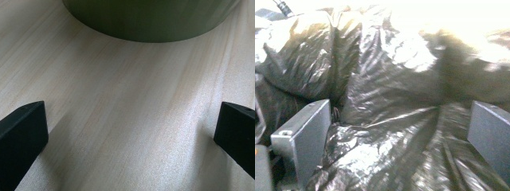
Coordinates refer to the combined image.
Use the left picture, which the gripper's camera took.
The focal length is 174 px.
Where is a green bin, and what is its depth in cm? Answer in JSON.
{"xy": [150, 19], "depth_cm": 11.0}
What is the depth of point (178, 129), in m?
0.10
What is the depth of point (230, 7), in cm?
12.2
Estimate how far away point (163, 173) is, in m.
0.09
